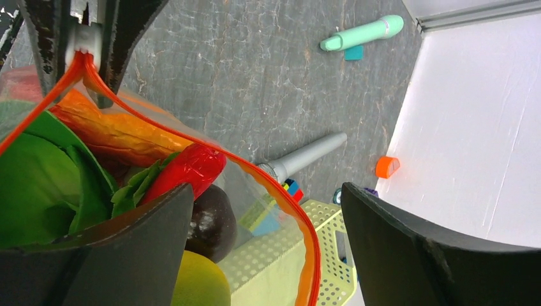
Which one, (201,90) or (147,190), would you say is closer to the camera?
(147,190)

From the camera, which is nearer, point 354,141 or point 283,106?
point 283,106

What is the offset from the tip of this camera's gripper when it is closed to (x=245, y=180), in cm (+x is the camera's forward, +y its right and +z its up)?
(28.1, -3.6, -2.4)

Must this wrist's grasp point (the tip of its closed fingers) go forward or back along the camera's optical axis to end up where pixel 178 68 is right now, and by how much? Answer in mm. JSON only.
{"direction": "forward", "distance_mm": 191}

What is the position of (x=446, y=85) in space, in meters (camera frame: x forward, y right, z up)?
(0.685, 0.443, 0.173)

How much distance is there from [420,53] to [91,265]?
2.846ft

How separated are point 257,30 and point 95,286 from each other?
40.1 cm

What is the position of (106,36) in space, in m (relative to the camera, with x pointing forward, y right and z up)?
(0.081, -0.048, 0.035)

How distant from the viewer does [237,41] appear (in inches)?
15.16

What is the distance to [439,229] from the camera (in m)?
0.08

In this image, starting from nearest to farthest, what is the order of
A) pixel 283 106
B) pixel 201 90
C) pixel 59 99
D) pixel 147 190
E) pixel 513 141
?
pixel 59 99 < pixel 147 190 < pixel 201 90 < pixel 283 106 < pixel 513 141

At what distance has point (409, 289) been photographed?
73 millimetres

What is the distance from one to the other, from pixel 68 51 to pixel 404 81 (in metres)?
0.76

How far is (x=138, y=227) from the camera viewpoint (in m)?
0.08

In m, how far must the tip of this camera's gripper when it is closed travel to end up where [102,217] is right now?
0.09

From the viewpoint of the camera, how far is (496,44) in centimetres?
63.3

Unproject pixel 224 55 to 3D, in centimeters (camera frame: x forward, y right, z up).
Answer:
(37.8, -6.1, 13.5)

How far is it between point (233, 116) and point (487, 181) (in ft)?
1.77

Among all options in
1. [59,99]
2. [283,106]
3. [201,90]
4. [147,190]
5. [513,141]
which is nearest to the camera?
[59,99]

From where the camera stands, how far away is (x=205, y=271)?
16.8 centimetres

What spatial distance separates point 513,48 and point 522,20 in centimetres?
6.9

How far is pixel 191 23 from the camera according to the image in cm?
34.2

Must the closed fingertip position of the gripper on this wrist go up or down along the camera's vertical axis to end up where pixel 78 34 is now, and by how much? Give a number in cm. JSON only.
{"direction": "up", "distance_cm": 5.2}

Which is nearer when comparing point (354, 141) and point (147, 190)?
point (147, 190)

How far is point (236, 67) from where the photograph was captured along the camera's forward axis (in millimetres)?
392

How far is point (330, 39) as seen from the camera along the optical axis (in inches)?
18.75

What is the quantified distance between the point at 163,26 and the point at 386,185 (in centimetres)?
62.1
